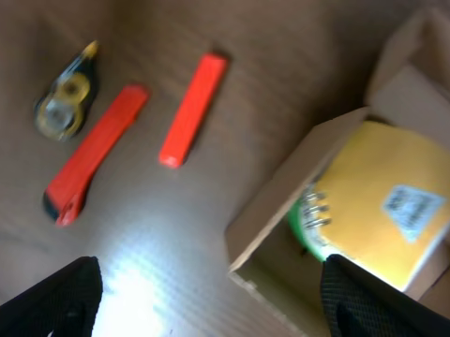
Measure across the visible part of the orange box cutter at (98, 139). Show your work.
Actual span ≈ 14.1 cm
Edges: (52, 217), (131, 85)
Span in pixels = √((131 - 52)² + (217 - 85)²) = 154 px
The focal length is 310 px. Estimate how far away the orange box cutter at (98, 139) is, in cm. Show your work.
Depth = focal length × actual span / span in pixels = 310 × 14.1 / 154 = 28.4 cm
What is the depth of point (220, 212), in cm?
29.1
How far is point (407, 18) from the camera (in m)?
0.291
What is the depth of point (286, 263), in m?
0.291
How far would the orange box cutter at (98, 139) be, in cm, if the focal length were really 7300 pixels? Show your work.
Depth = focal length × actual span / span in pixels = 7300 × 14.1 / 154 = 668.4 cm
